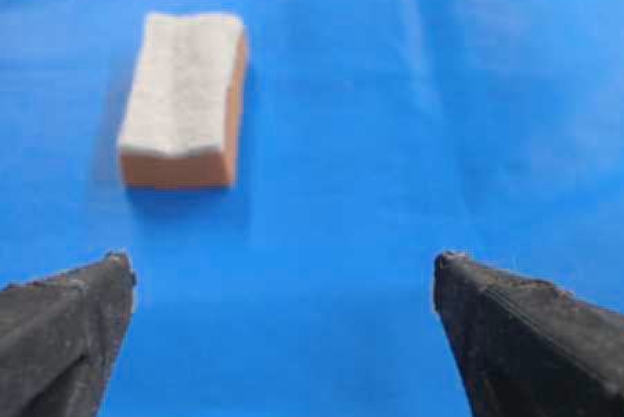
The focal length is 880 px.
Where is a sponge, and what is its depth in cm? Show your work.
Pixel: (179, 135)
Edges: (130, 94), (241, 105)
Size in pixels = sqrt((241 - 130)^2 + (105 - 94)^2) = 112 px
Physical size ≈ 6.1 cm
Distance = focal length * physical size / size in pixels = 880 * 6.1 / 112 = 47.9 cm
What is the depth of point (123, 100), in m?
0.515
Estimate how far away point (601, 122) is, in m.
0.476
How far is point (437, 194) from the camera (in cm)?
45.4
